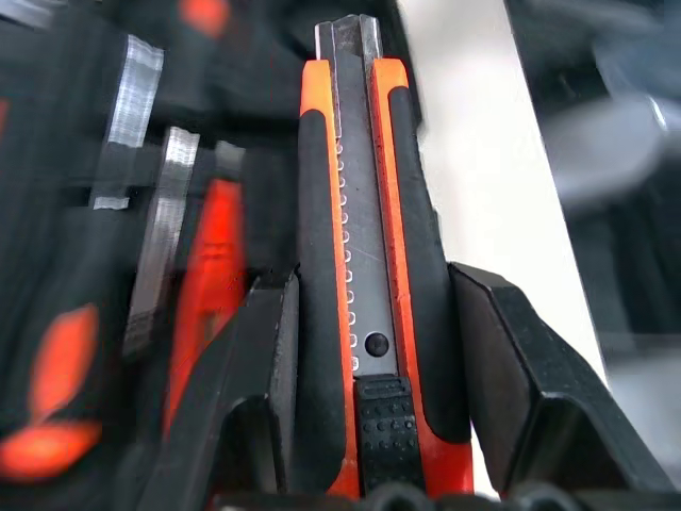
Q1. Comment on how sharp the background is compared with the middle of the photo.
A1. The background is blurry, while the middle of the photo is much sharper.

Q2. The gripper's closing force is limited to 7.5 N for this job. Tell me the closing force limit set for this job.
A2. 7.5 N

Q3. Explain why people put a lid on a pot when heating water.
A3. A lid traps heat and steam, so the water boils sooner.

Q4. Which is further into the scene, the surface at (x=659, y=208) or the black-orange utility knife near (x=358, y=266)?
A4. The surface at (x=659, y=208).

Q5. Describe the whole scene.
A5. A utility knife with a black and orange handle is between two dark gripper fingers in the middle of the view. Behind it are blurry red-orange and metallic items on a dark surface to the left, with a pale strip and some grey shapes to the right.

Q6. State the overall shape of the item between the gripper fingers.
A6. It is long, narrow and fairly straight.

